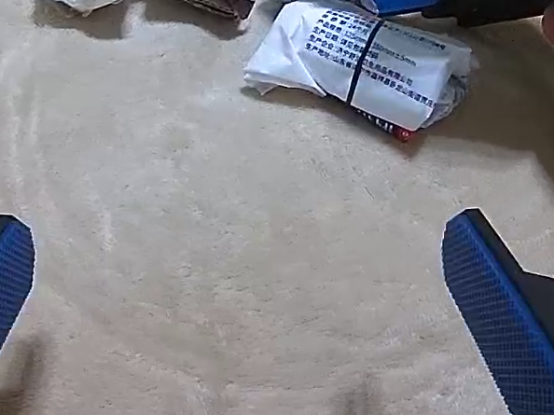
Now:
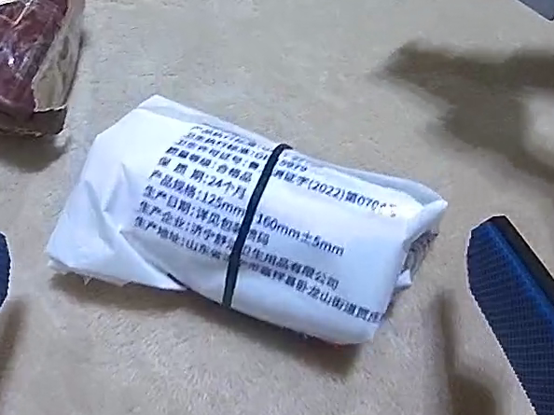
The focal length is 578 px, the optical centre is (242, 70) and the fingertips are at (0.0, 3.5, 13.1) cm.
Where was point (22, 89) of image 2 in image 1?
out of view
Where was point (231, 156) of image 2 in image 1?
[357, 21]
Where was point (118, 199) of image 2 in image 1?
[298, 34]
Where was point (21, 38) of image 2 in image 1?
out of view
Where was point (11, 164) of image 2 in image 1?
[211, 32]
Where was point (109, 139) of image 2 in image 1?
[293, 6]
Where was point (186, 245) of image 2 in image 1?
[332, 59]
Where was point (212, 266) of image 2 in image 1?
[345, 73]
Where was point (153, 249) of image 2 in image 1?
[312, 64]
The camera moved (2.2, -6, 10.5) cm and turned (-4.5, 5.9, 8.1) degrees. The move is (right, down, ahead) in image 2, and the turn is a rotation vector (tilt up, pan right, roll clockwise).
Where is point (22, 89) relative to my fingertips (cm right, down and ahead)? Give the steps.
Match in image 1: out of view, so can't triangulate
Depth: about 14.6 cm
Right of the camera: about -5.9 cm
Down from the camera: about 0.5 cm
Offset = (right, down, depth) - fingertips = (-5.9, 0.5, 14.6) - (0.0, 3.5, 13.1) = (-5.9, -3.0, 1.5) cm
Between the fingers? no
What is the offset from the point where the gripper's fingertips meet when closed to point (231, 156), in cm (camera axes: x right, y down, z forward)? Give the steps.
Match in image 1: (357, 21)
Lens distortion: small
With the camera's turn undone = (357, 21) rotated by (4.5, -5.9, -8.1) degrees = (286, -36)
Parallax in y = -36 - 156 = -192 px
Pixels from centre = -36 - 70 = -106 px
Depth = (focal length * move down - pixels from centre * move ahead) / parallax = (578 * (-6) - (-106) * 10.5) / (-192) = (-3468 - (-1113)) / (-192) = -2355 / (-192) = 12.3 cm
Right of the camera = (x - centre x) * depth / focal length = (231 - 242) * 12.3 / 578 = -0.2 cm
Down from the camera = (y - centre y) * depth / focal length = (156 - 70) * 12.3 / 578 = 1.8 cm
Offset = (right, down, depth) - fingertips = (-0.2, 1.8, 12.3) - (0.0, 3.5, 13.1) = (-0.2, -1.7, -0.8) cm
Between the fingers? maybe
